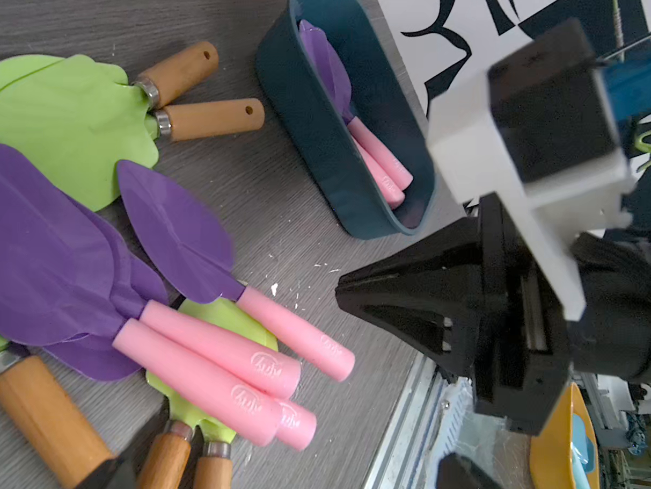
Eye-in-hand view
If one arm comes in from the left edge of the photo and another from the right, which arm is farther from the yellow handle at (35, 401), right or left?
Right
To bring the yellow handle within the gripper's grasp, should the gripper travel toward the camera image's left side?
Yes
